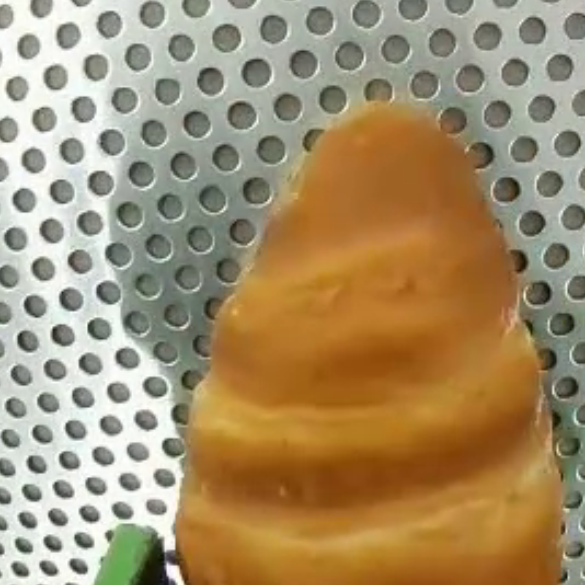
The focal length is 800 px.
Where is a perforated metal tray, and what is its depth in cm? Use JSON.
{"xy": [18, 49], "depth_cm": 13.0}
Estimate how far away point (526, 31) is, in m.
0.133
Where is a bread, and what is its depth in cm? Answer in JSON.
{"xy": [369, 515], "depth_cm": 11.4}
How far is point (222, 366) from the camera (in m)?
0.127
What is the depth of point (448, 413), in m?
0.115
